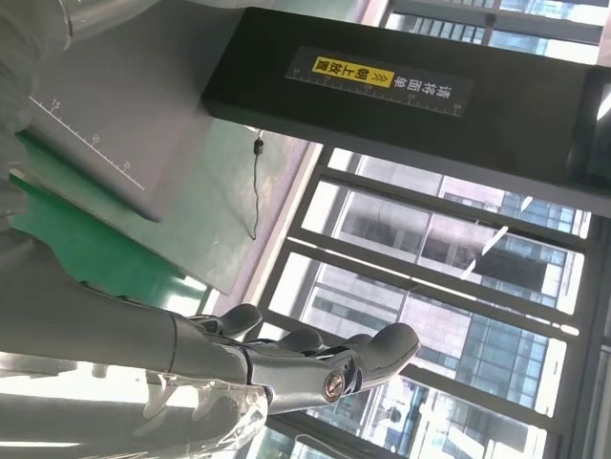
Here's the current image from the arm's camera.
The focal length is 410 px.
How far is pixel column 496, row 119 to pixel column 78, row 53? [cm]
33.8 cm
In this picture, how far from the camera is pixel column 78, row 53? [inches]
11.2 in
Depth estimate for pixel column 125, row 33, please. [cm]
31.7 cm
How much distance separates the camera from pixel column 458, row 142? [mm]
367 mm
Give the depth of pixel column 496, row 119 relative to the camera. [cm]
36.4 cm
